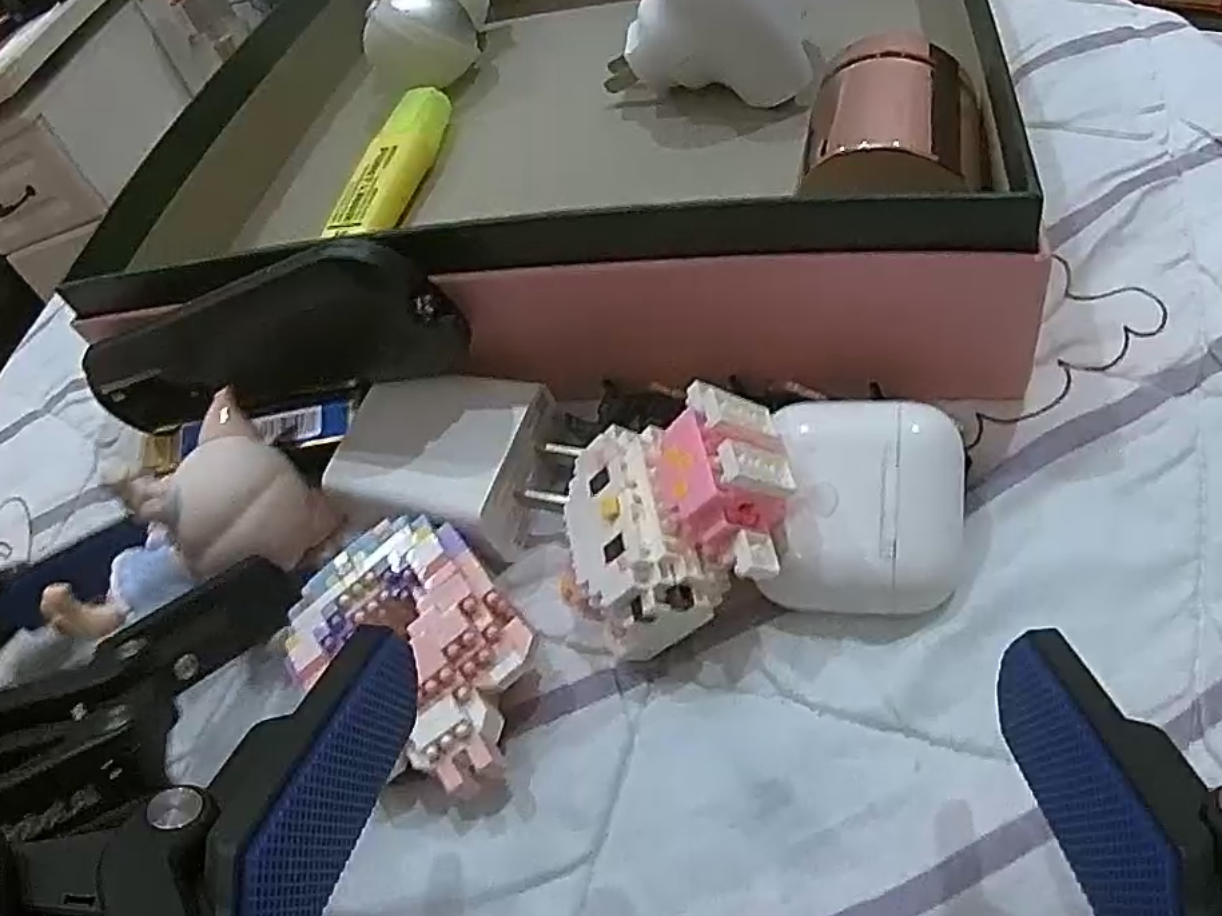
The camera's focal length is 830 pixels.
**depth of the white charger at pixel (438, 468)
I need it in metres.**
0.179 m

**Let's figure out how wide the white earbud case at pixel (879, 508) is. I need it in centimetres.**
3.5 cm

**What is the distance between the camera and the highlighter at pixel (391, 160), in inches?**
10.1 in

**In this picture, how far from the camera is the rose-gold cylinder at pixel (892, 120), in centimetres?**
17.9 cm

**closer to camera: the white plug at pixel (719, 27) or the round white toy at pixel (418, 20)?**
the white plug

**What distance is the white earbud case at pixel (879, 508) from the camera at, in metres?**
0.152 m

